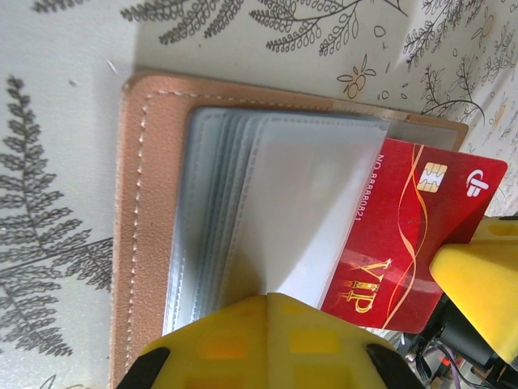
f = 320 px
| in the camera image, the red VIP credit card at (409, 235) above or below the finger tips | Above. |
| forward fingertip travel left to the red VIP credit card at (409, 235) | 1.4 in. |
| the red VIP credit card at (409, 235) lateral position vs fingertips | 2.2 in right. |
